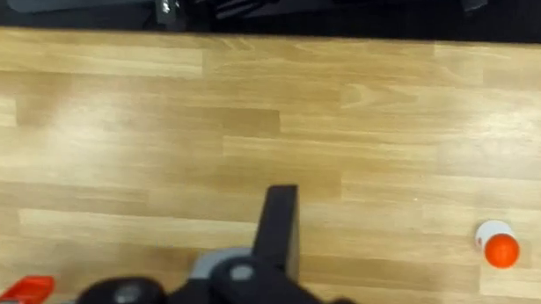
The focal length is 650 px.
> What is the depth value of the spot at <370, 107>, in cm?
58.4
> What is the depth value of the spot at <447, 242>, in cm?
58.2
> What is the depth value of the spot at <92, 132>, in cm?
64.3
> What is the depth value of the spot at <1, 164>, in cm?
66.6
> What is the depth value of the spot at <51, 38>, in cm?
64.1
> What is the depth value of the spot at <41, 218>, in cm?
66.4
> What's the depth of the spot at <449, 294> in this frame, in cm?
58.6
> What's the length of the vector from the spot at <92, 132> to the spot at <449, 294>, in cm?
37.0
